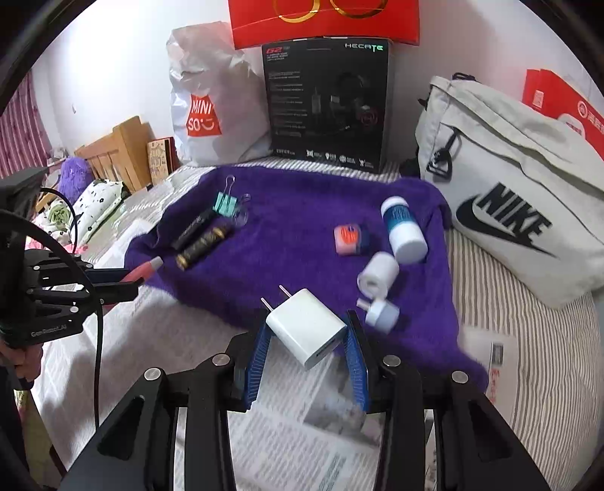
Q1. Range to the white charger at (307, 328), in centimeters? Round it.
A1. Around 10 cm.

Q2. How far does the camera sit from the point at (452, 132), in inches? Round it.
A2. 8 in.

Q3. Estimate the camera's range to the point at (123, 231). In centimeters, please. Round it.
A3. That's 31 cm.

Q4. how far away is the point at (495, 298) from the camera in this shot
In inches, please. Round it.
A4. Its depth is about 8 in.

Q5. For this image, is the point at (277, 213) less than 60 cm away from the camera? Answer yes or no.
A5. Yes.

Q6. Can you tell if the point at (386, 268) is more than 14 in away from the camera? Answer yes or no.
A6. No.

